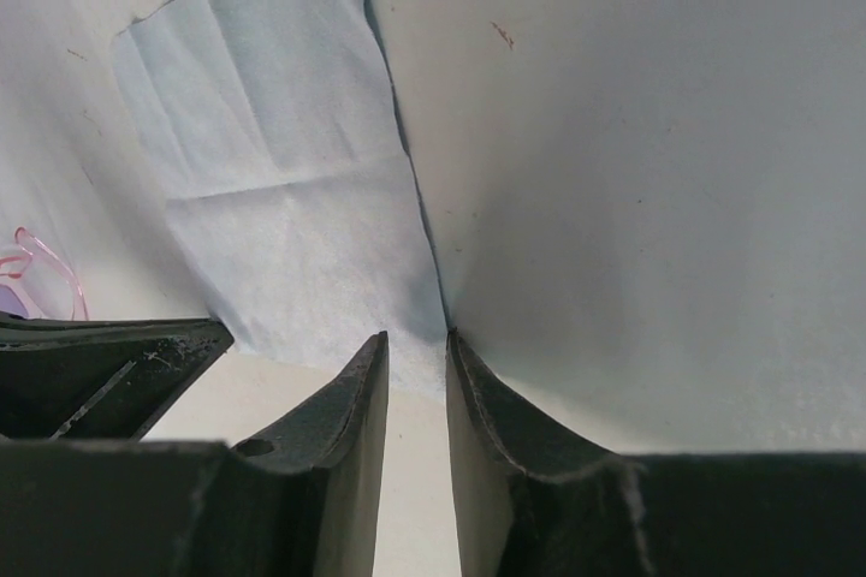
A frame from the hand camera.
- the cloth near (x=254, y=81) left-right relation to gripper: Left.
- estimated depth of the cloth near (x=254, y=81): 155 mm.
